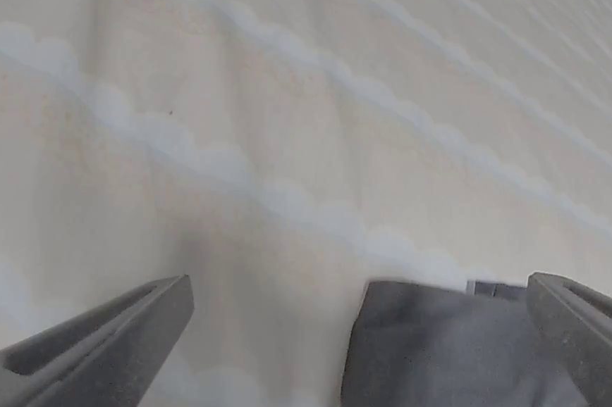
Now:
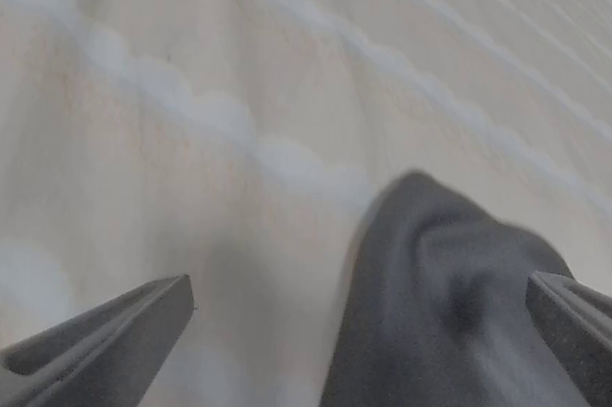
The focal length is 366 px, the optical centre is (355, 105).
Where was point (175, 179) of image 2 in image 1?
[189, 229]
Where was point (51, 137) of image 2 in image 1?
[73, 201]
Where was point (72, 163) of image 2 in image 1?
[96, 223]
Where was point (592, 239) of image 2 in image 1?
[559, 241]
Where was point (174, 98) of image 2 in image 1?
[179, 152]
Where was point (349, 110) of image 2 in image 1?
[336, 145]
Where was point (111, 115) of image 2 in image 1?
[124, 175]
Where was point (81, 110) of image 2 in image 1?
[97, 172]
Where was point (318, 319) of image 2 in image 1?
[319, 336]
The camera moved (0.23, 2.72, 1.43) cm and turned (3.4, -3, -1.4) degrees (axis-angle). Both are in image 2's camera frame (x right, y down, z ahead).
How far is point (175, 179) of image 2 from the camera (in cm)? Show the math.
In image 1: (189, 229)
Lens distortion: too large to triangulate
Depth by eye ≈ 10.9 cm
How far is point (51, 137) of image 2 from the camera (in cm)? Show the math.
In image 1: (73, 201)
Lens distortion: too large to triangulate
Depth by eye ≈ 9.4 cm
